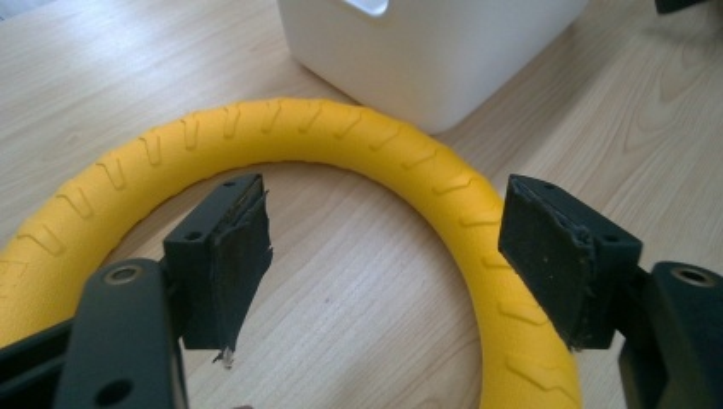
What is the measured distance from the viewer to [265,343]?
0.195 meters

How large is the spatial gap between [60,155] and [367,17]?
237mm

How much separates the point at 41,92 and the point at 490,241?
1.185 feet

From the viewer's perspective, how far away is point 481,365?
0.622 feet

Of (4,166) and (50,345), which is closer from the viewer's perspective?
(50,345)

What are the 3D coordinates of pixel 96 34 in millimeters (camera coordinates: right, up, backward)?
(-247, 158, -341)

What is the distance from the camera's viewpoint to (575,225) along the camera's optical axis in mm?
78

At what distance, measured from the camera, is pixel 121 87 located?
0.994 feet

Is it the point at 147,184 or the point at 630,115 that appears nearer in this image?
the point at 147,184

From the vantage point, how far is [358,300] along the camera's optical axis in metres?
0.207

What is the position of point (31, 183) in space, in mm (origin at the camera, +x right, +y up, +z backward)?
(-225, 15, -250)

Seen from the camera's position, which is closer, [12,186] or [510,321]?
[510,321]

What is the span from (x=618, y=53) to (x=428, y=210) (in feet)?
0.878

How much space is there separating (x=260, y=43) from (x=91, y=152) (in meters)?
0.165

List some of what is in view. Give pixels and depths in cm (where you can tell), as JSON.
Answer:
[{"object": "yellow ring", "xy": [282, 128]}, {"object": "white bin", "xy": [427, 51], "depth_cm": 20.4}]

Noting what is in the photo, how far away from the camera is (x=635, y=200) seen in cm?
24.8

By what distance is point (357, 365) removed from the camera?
7.46 inches

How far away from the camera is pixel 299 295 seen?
0.209m
